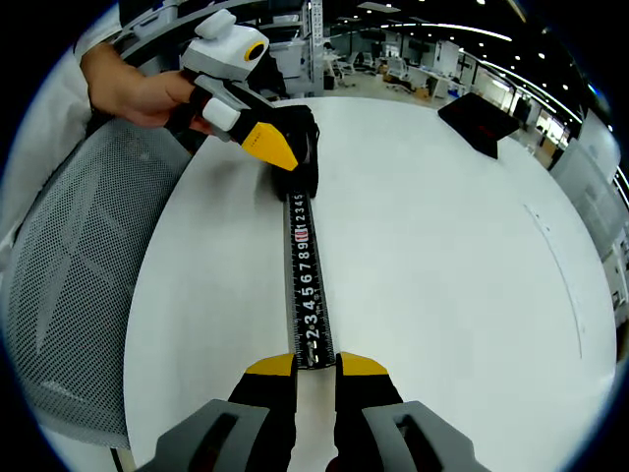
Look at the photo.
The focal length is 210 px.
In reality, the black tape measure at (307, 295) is 2.4 cm wide.
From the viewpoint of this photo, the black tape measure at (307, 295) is 13.9 cm away.
